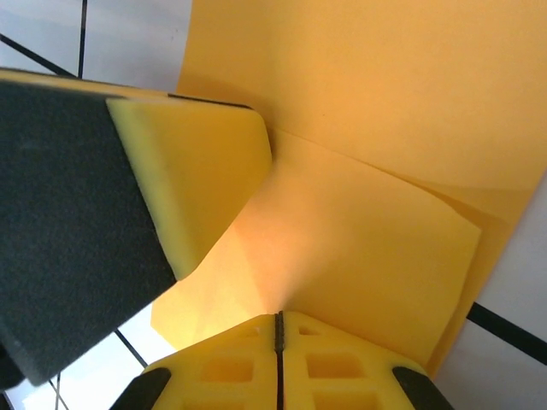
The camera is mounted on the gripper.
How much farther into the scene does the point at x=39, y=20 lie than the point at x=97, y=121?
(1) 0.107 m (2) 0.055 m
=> (1) 0.107 m
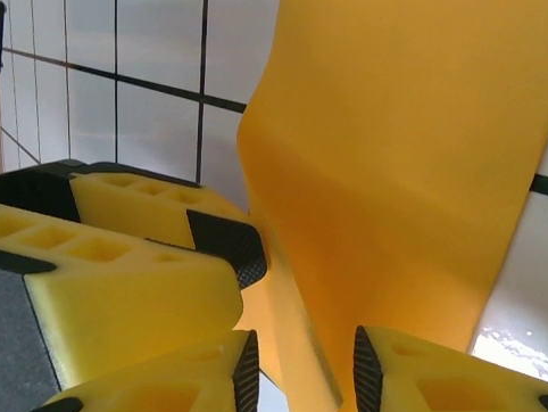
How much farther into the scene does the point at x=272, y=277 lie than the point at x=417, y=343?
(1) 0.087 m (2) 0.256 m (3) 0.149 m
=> (1) 0.087 m
